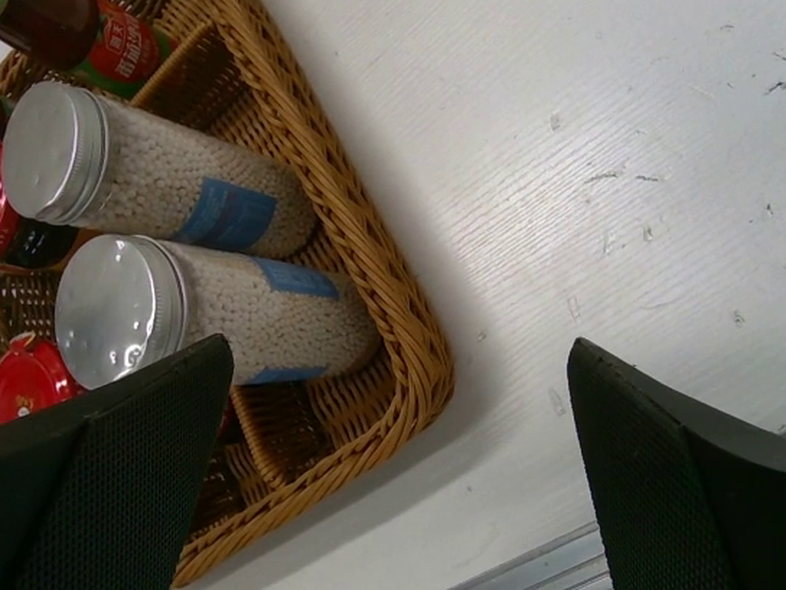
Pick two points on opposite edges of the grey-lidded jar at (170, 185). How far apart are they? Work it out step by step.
Real size ≈ 15.5 cm
Edge pixels: (5, 138), (314, 227)
Size in pixels = sqrt((314 - 5)^2 + (227 - 138)^2) = 322 px
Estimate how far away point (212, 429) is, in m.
0.135
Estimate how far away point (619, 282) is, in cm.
27.6
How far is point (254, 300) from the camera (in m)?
0.230
